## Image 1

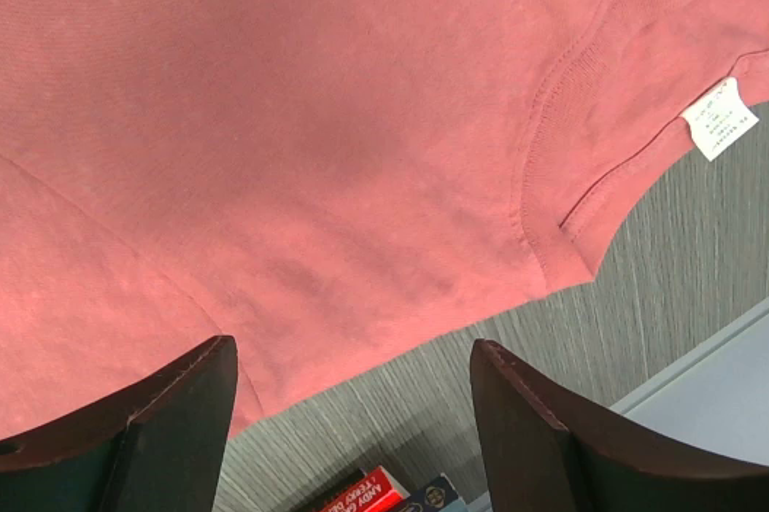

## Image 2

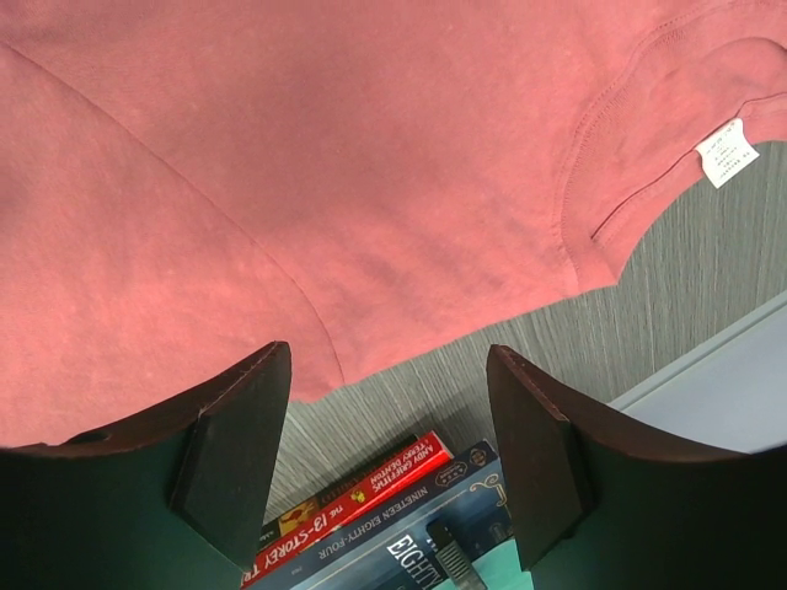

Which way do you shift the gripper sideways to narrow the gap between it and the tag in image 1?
right
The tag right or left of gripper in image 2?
right
